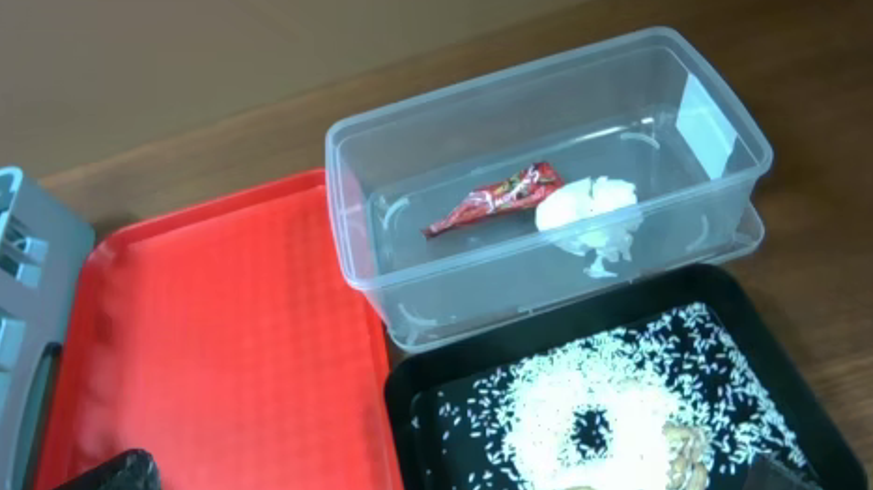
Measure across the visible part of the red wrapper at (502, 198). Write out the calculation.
Actual size ≈ 13.2 cm
Edge pixels: (423, 233), (557, 175)
Size in the image = √((557 − 423)² + (233 − 175)²) = 146 px
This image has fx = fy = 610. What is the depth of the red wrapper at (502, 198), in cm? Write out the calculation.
Distance = focal length × actual size / size in the image = 610 × 13.2 / 146 = 55.2 cm
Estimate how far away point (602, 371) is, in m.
0.455
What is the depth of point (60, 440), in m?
0.503
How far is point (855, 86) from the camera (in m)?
0.569
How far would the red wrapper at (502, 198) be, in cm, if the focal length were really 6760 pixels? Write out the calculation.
Distance = focal length × actual size / size in the image = 6760 × 13.2 / 146 = 611.2 cm
